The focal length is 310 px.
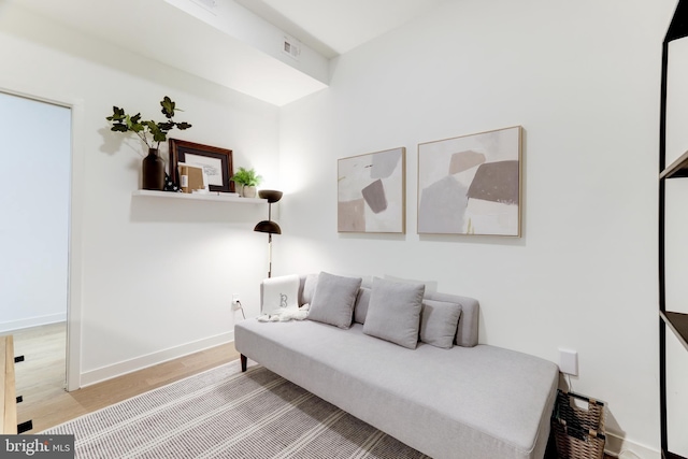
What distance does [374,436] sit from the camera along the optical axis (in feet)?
5.90

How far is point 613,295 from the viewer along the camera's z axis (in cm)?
167

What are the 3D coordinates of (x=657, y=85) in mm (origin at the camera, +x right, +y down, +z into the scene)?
(1594, -733, 1554)

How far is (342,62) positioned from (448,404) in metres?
2.90

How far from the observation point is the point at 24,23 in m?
2.05

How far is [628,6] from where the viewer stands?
1.62 meters

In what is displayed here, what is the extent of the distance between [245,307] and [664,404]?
3188 mm

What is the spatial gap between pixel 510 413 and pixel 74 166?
3126 mm

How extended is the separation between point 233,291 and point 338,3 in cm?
278

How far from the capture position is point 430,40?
2357 mm

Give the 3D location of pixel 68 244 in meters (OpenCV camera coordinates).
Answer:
(-2.03, 0.11, 2.25)

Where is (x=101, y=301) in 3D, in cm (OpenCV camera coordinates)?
(-189, 56, 238)

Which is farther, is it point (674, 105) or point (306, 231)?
point (306, 231)

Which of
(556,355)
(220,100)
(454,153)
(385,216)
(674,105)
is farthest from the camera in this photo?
(220,100)

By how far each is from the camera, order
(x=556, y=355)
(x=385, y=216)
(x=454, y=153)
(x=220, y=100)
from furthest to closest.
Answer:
(x=220, y=100), (x=385, y=216), (x=454, y=153), (x=556, y=355)

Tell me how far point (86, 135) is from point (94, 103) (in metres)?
0.26

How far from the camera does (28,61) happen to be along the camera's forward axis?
207 cm

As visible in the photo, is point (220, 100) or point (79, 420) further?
point (220, 100)

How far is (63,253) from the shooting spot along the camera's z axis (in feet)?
10.6

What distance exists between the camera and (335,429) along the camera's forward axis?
1.86m

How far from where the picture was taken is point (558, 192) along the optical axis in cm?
183

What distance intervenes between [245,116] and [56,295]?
2.75 metres

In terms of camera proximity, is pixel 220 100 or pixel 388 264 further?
pixel 220 100
